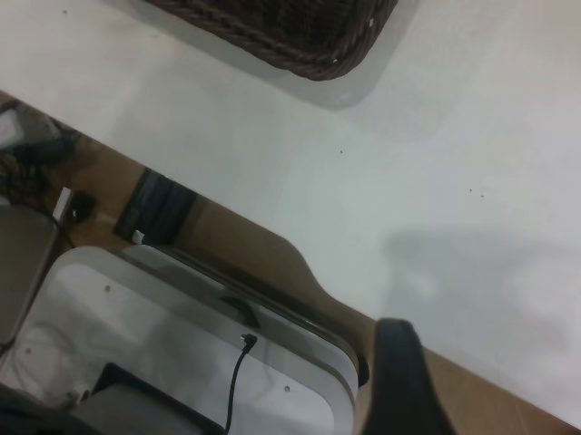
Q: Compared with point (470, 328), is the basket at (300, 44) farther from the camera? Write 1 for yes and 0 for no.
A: 0
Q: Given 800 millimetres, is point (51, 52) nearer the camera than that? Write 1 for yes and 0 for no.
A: 1
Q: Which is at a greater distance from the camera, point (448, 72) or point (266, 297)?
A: point (266, 297)
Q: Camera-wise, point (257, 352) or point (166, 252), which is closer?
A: point (257, 352)
